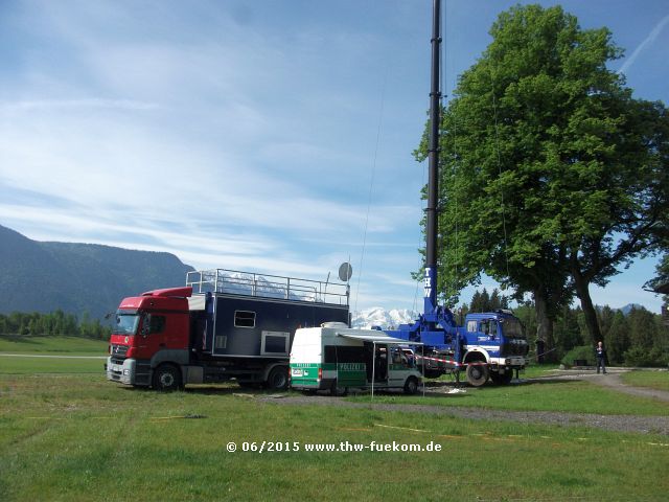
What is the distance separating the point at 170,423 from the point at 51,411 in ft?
13.3

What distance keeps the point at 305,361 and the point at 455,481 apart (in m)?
14.5

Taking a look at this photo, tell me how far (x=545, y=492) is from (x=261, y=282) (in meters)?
19.0

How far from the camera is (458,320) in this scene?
31.7 m

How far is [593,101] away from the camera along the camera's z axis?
116 ft

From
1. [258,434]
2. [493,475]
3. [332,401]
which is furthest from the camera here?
[332,401]

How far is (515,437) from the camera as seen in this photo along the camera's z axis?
12.1 m

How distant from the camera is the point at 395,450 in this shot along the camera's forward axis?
10.3 metres

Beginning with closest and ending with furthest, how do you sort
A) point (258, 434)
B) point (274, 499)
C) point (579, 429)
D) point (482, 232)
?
point (274, 499), point (258, 434), point (579, 429), point (482, 232)

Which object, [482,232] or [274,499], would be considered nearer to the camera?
[274,499]

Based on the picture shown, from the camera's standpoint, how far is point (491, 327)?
2803 cm

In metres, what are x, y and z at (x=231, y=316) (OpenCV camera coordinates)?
(-3.89, 2.47, 23.67)

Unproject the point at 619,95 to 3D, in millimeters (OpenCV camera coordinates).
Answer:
(16586, -9038, 36469)

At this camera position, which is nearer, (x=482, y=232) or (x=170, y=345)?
(x=170, y=345)

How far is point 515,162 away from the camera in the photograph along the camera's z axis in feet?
123

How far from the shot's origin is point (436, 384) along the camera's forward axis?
97.2 feet

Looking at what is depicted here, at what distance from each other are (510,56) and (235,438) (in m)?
33.0

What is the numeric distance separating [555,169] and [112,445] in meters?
30.1

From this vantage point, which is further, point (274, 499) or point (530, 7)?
point (530, 7)

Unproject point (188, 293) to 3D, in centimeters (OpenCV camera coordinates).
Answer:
(-549, 159, 2359)

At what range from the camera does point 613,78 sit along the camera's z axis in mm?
35812

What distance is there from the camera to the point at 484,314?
92.5ft

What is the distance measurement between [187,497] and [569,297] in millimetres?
39424
